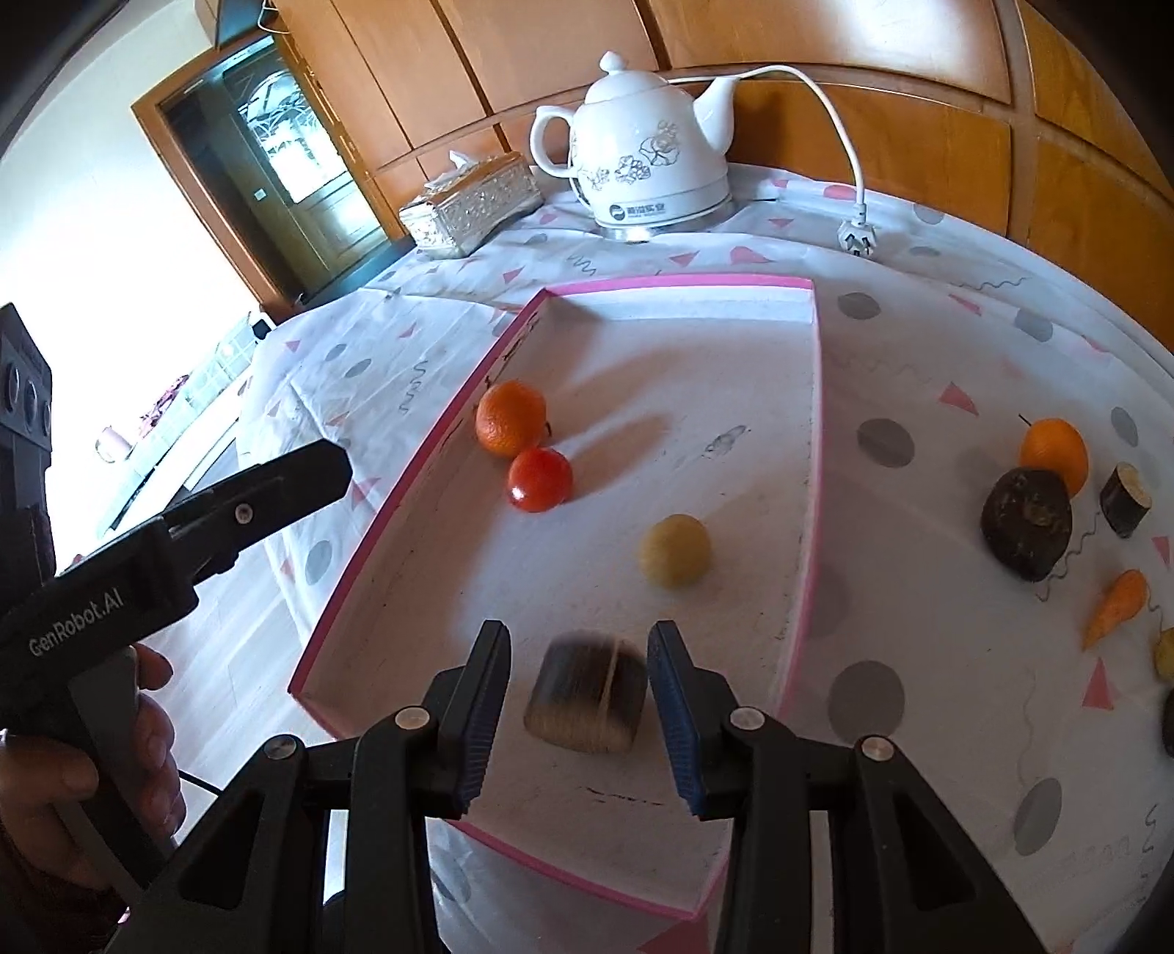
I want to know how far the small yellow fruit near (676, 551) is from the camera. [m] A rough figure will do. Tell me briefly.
The distance between the lens and the small yellow fruit near (676, 551) is 0.16 m.
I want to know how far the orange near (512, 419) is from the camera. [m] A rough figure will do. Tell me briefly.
The distance between the lens and the orange near (512, 419) is 0.21 m.
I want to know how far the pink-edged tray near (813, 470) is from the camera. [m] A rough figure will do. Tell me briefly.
The distance between the lens and the pink-edged tray near (813, 470) is 0.16 m.
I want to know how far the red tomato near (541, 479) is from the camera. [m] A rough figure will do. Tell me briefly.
The distance between the lens and the red tomato near (541, 479) is 0.19 m.
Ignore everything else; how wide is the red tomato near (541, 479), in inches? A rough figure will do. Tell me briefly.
The red tomato near (541, 479) measures 1 in across.
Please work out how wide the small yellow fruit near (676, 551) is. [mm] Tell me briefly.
Width-wise, the small yellow fruit near (676, 551) comes in at 26 mm.
